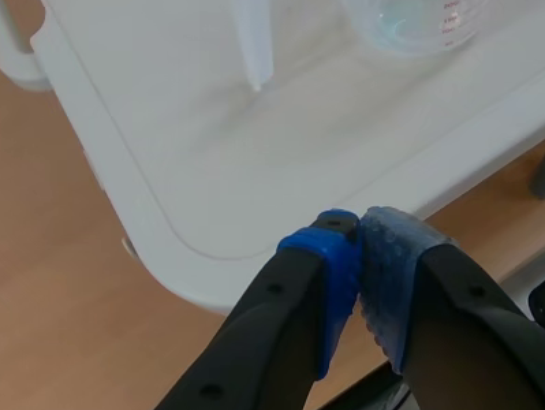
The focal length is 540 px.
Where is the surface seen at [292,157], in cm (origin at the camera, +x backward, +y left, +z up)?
(-26.6, -1.0, 2.3)

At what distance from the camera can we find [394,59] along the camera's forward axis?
27.3 cm

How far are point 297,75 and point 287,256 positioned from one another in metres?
0.195

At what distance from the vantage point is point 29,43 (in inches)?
13.50

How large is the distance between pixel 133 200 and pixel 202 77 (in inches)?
3.01

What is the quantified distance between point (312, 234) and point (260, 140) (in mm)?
166

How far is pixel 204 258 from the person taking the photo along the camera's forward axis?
0.255m

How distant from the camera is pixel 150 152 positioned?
27.9 centimetres

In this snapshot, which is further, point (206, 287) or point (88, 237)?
point (88, 237)

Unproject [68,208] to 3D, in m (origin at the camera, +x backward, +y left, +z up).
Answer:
(-0.558, 0.205, -0.004)

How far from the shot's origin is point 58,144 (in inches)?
23.15

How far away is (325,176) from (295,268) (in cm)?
16.3

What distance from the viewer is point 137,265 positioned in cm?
51.9

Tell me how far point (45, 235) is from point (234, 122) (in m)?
0.352

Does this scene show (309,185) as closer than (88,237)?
Yes

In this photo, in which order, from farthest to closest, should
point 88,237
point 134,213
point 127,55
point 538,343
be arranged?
point 88,237, point 127,55, point 134,213, point 538,343

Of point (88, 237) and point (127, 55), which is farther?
point (88, 237)

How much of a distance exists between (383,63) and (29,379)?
432 mm

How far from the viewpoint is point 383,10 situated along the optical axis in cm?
23.9

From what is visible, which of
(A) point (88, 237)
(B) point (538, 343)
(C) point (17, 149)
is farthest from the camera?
(C) point (17, 149)

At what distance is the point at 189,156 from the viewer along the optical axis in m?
0.276

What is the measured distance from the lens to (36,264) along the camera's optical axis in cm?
54.5

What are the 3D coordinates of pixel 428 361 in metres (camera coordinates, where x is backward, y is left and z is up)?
(-0.098, -0.029, -0.029)
